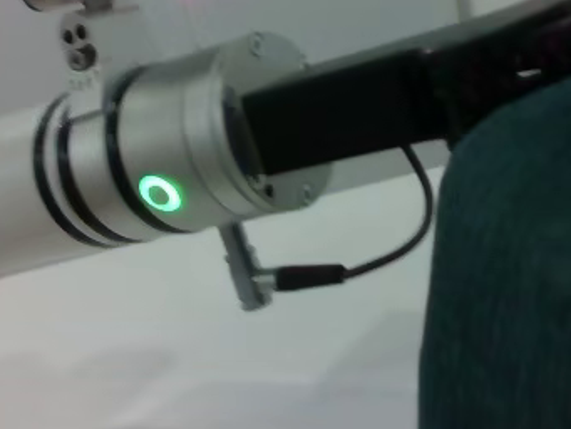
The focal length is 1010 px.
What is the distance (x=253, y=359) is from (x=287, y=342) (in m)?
0.022

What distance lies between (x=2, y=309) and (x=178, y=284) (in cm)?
11.2

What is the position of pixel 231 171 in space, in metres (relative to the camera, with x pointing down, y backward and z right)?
(-0.013, -0.308, -0.016)

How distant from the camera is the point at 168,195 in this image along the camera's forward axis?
0.326 m

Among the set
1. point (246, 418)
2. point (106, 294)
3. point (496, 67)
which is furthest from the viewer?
point (106, 294)

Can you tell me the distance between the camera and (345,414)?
46.0 cm

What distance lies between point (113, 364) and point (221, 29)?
0.838m

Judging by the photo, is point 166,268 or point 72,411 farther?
point 166,268

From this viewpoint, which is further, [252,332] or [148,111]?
[252,332]

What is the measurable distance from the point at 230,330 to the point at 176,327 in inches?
1.40

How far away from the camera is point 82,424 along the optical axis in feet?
1.629

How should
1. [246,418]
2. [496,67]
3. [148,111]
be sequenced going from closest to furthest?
[496,67] < [148,111] < [246,418]

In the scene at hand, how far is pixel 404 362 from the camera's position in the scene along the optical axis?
1.613 ft

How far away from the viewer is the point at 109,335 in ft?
1.913

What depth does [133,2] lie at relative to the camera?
1.165ft

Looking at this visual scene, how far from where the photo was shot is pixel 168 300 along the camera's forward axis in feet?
2.014

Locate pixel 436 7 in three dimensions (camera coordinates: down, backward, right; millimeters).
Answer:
(-276, -1330, 200)

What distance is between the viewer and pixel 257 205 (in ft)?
1.042

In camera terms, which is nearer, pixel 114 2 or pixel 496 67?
pixel 496 67

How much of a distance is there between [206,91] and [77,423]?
0.806ft

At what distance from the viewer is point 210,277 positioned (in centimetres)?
63.9

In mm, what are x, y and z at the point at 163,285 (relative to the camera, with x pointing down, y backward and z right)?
(44, -638, -76)
